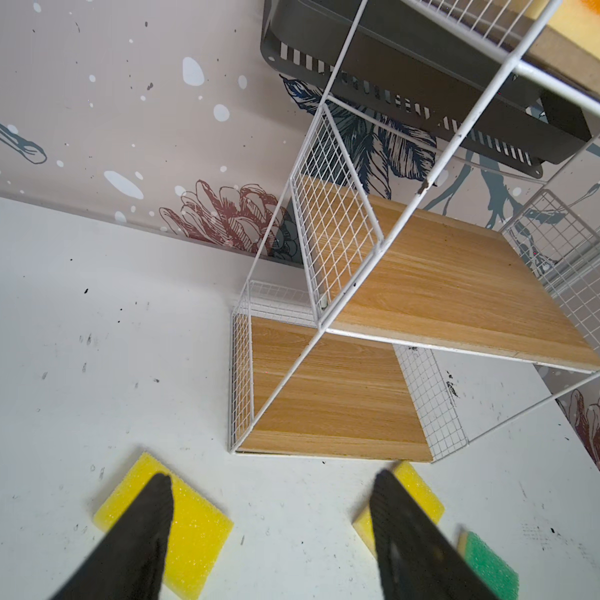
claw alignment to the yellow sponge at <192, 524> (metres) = left by 0.072, down by 0.246
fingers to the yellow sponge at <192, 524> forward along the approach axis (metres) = 0.137
